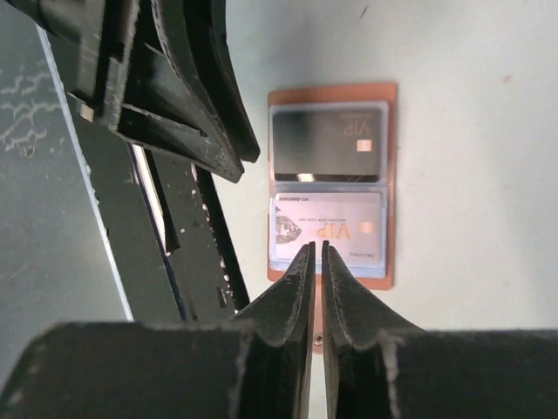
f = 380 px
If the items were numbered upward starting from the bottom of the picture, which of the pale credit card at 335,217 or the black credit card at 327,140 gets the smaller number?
the pale credit card

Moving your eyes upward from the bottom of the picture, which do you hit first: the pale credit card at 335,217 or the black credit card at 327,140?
the pale credit card

